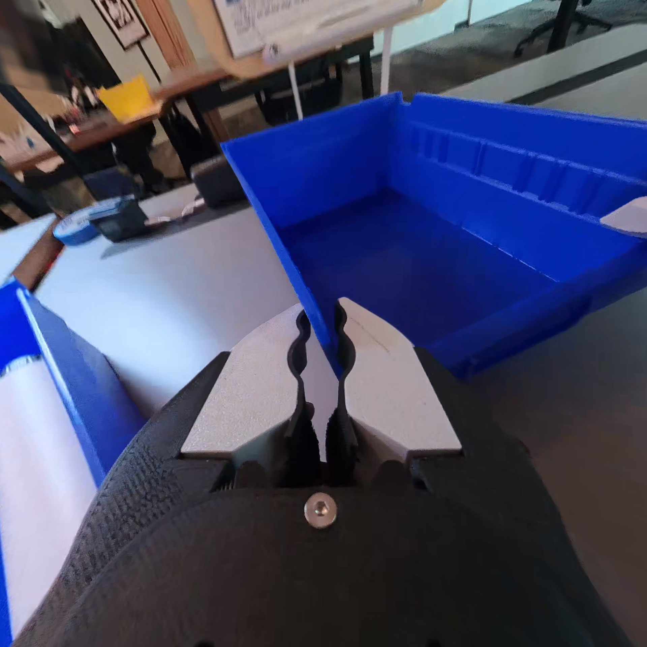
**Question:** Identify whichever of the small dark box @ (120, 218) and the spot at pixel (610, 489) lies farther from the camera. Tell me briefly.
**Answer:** Farther: the small dark box @ (120, 218)

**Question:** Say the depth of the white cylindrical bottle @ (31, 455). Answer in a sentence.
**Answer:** The white cylindrical bottle @ (31, 455) sits about 23.1 centimetres away.

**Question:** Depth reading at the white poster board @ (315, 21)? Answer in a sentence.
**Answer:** It's about 33.2 centimetres away.

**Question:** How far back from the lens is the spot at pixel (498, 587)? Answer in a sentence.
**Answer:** The camera is 4.1 centimetres from the spot at pixel (498, 587).

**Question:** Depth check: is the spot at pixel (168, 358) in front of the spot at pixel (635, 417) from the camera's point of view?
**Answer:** no

